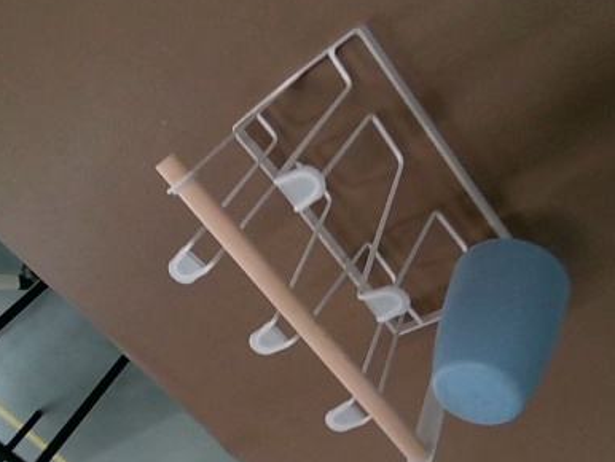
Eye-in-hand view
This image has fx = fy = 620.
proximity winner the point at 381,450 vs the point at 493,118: The point at 493,118
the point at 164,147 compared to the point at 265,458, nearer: The point at 164,147
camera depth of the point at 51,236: 64.1 cm
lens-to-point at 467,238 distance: 48.1 cm
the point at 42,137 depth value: 57.6 cm
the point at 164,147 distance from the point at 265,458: 39.9 cm
